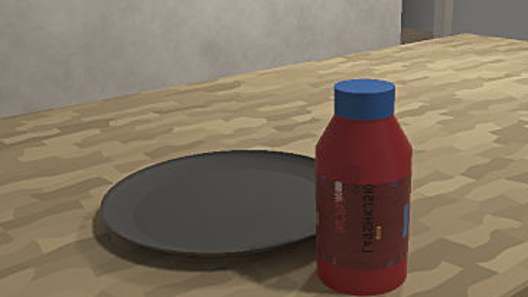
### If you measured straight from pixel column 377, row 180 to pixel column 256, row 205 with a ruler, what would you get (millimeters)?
141

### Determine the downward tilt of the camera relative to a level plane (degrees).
19

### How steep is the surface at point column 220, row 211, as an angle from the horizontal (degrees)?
0

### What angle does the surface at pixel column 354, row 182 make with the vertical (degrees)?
1

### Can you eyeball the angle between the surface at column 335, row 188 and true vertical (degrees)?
0

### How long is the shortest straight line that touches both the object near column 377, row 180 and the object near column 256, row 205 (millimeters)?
8

